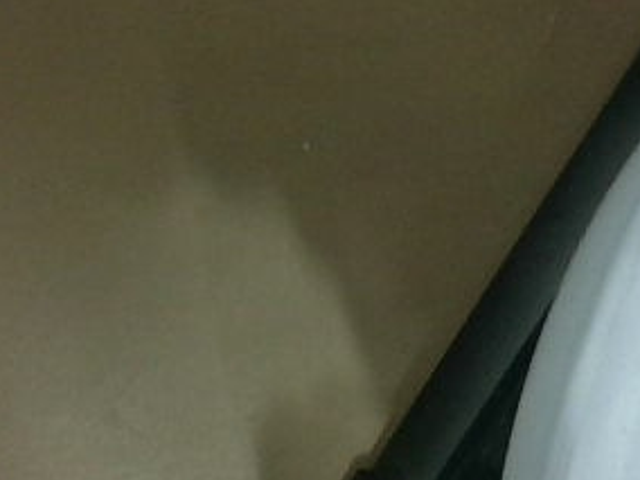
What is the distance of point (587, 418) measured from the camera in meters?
0.14

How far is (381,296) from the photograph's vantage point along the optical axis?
0.780 ft

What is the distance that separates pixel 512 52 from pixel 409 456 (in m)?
0.10

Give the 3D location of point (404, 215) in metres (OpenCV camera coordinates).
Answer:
(0.019, -0.005, 0.231)

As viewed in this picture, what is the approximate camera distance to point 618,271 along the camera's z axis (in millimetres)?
144

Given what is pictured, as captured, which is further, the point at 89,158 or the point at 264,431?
the point at 264,431

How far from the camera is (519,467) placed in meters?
0.14

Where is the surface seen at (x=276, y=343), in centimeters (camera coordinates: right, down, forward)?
(-1.0, 2.3, 23.7)

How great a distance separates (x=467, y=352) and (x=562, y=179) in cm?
4.5

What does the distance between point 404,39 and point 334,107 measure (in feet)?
0.07

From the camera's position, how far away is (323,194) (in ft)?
0.74

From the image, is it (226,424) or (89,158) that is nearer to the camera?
(89,158)

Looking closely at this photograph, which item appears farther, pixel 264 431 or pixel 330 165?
pixel 264 431

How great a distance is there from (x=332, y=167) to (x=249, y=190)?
0.02 m

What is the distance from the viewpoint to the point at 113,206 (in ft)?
0.71

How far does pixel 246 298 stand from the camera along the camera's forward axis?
0.758 ft

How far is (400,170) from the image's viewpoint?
227mm

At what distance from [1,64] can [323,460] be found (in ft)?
0.38

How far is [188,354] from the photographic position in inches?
9.19

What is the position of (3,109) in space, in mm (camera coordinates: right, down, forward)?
(-59, -25, 206)

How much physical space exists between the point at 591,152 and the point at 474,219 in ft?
0.10
